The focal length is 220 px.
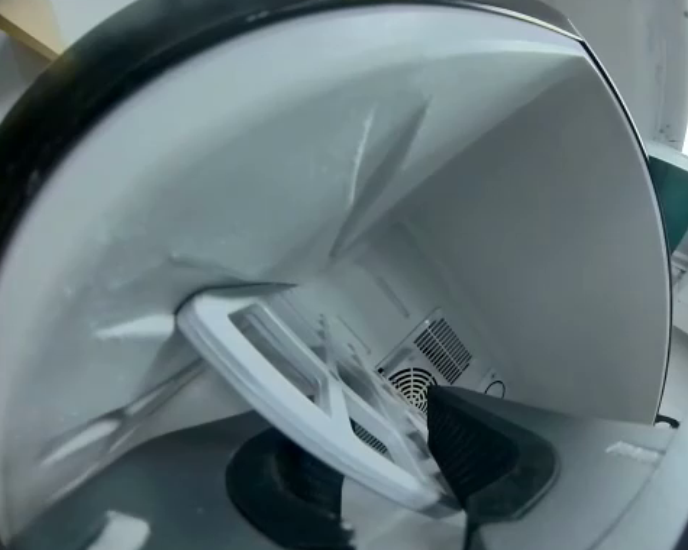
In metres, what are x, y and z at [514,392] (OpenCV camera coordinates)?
(0.249, 0.180, 0.237)

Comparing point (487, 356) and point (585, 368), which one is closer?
point (585, 368)

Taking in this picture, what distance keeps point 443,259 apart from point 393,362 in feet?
0.410

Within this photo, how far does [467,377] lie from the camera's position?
23.5cm

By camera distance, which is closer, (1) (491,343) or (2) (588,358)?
(2) (588,358)

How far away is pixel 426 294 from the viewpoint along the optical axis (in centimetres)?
23.1

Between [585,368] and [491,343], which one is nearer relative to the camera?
[585,368]

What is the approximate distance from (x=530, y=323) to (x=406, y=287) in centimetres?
13.4

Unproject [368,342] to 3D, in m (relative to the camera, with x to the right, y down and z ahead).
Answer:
(0.024, 0.070, 0.219)

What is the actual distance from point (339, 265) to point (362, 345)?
85mm

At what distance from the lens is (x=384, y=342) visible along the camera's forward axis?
0.727 feet

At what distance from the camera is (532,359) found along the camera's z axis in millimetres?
180

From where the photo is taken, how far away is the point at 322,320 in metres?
0.213

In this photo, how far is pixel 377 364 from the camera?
21.9cm

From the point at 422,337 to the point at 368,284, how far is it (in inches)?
3.43

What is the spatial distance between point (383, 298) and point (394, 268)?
3.5 cm

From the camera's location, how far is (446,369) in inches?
9.09

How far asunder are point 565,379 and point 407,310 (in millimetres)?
198

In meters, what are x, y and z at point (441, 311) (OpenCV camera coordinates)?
(0.111, 0.043, 0.232)

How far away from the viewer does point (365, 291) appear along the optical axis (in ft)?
0.728

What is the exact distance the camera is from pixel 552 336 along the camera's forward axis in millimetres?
139
